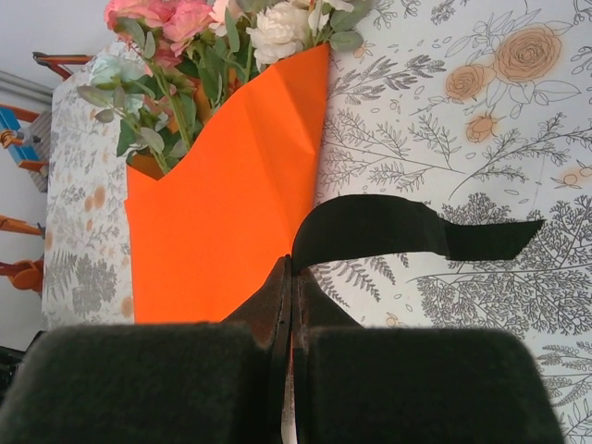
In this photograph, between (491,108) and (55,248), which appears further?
(55,248)

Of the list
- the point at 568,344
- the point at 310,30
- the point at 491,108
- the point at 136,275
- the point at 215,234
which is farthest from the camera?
the point at 136,275

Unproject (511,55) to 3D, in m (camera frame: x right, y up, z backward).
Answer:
(0.152, 0.118, -0.257)

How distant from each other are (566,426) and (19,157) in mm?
976

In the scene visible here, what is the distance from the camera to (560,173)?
0.234 metres

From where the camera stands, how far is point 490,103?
0.262 meters

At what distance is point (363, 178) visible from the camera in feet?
1.041

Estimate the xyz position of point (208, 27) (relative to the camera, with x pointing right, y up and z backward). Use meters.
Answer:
(-0.095, 0.206, -0.385)

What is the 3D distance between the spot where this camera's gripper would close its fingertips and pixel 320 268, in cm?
19.0

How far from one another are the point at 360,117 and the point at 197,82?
0.755ft

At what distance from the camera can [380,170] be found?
12.15 inches

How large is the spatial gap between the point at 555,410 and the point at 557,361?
30 mm

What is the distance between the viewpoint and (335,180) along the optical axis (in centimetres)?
33.5

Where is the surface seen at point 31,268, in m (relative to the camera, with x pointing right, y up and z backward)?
(-0.566, -0.102, -0.766)

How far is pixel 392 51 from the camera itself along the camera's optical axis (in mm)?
312

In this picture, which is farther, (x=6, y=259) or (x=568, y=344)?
(x=6, y=259)

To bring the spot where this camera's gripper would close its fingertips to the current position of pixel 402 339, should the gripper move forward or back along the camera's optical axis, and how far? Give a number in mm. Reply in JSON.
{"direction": "back", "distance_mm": 116}

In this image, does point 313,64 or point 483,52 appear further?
point 313,64

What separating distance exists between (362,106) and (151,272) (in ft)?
1.016

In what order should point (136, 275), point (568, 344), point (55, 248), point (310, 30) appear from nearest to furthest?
point (568, 344) < point (310, 30) < point (136, 275) < point (55, 248)

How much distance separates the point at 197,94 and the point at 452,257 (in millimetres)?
355

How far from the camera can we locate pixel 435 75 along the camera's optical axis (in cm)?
28.8

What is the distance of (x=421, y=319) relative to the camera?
10.93 inches

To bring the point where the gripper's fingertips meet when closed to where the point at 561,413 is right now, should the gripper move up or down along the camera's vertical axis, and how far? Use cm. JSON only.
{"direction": "down", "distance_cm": 9.9}

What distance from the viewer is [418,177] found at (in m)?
0.289

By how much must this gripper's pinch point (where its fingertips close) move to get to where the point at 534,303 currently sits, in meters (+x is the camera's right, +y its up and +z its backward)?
(0.156, -0.035, -0.086)

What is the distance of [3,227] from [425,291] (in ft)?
2.744
